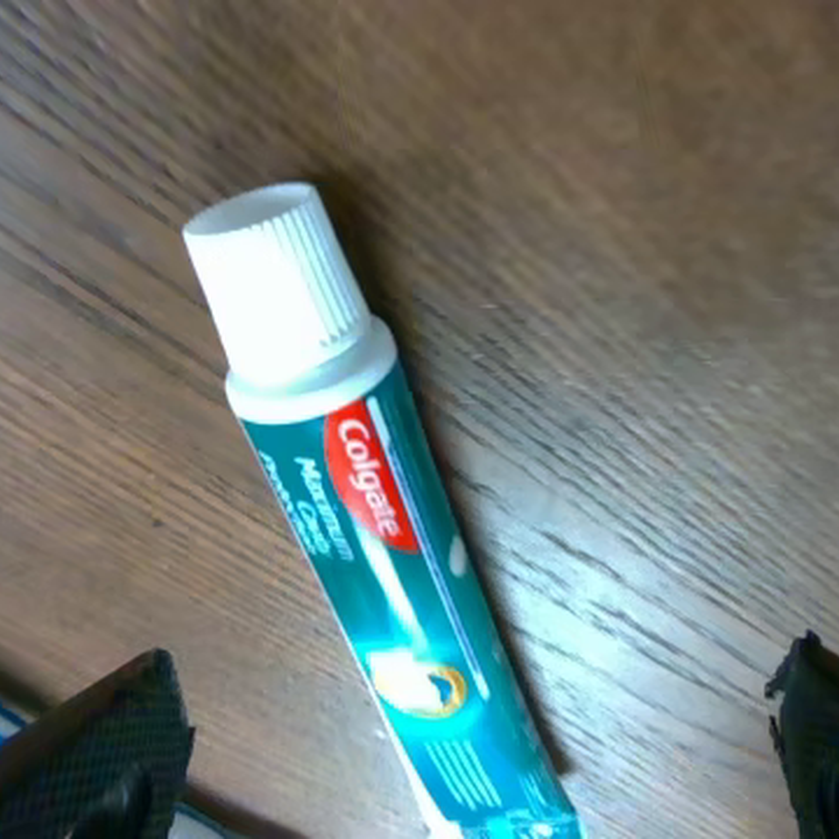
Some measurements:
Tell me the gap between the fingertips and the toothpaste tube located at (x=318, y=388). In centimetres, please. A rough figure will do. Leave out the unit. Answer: 4
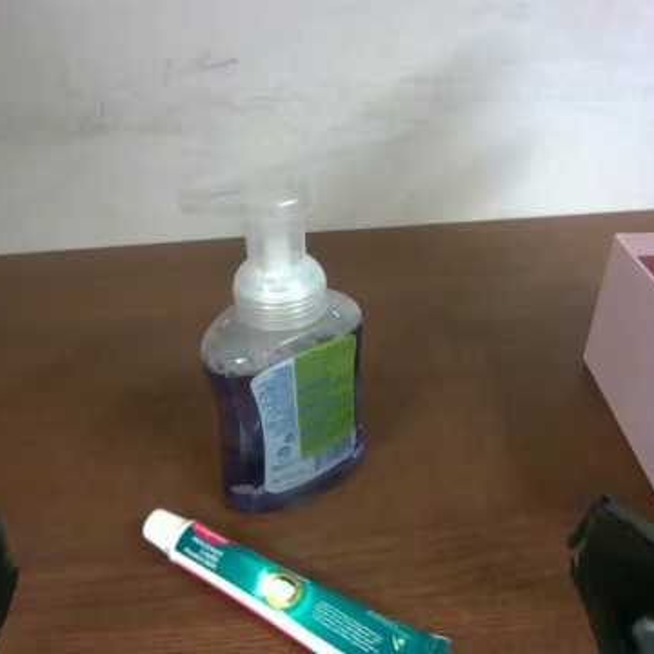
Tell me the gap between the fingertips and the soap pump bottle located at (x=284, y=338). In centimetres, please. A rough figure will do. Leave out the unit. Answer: 16
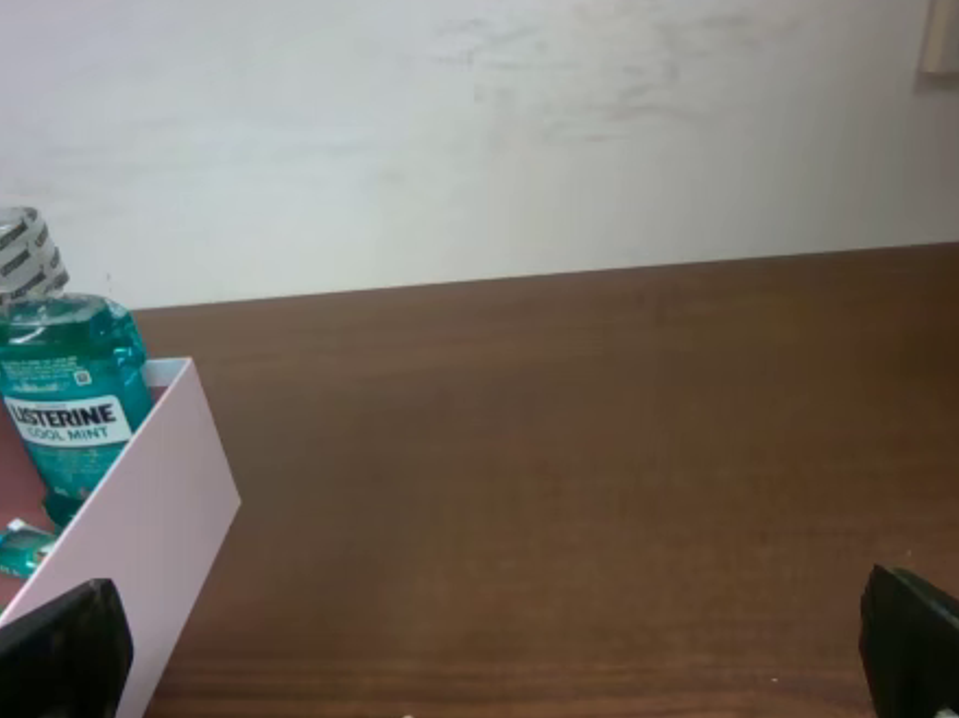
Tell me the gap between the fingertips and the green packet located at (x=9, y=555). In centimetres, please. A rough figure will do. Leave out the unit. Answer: 36
